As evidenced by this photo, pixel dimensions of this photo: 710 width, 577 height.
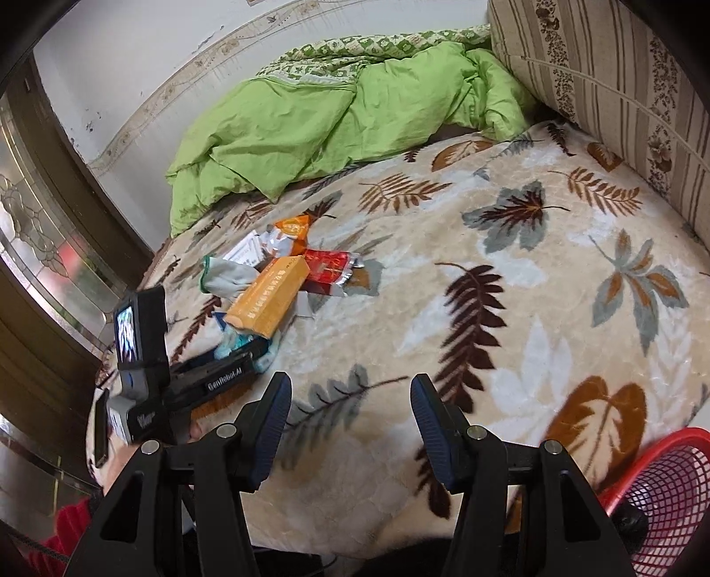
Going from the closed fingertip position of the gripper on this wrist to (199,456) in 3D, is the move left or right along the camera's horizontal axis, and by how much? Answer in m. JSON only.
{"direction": "left", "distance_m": 0.043}

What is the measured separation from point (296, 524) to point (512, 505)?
16.7 centimetres

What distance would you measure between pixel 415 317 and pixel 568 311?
5.81 inches

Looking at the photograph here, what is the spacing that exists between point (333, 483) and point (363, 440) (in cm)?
4.3

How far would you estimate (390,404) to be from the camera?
20.4cm

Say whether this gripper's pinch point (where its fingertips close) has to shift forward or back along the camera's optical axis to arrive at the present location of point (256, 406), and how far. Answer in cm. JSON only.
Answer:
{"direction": "back", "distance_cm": 3.9}

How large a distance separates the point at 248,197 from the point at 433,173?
479 millimetres

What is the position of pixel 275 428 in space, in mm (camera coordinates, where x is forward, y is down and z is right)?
(88, 43, -27)

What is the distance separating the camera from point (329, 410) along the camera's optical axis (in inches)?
8.60

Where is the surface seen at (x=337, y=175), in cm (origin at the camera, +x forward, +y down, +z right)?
(56.5, -29.6, -2.8)

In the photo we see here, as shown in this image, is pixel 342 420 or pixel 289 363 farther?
pixel 289 363

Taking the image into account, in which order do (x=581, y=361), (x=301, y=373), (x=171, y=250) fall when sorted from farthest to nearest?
(x=171, y=250) > (x=301, y=373) > (x=581, y=361)

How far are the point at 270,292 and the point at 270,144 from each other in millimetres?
437

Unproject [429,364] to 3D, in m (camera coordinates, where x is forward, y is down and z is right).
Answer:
(0.213, 0.047, 0.065)

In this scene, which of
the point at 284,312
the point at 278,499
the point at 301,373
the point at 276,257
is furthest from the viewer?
the point at 276,257

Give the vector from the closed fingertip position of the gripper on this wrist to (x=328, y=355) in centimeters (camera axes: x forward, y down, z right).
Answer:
(13.1, 1.1, -2.2)

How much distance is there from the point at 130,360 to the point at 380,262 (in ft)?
0.92

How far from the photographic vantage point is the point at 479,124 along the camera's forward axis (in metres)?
0.50

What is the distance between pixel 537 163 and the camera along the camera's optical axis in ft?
1.10

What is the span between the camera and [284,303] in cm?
28.1

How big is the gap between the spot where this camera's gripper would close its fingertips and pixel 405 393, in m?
0.09

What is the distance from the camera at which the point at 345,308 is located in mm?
296

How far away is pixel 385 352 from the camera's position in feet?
0.78

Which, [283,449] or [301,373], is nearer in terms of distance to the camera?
[283,449]

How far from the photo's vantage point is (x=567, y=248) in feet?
0.72

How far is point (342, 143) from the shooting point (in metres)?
0.56
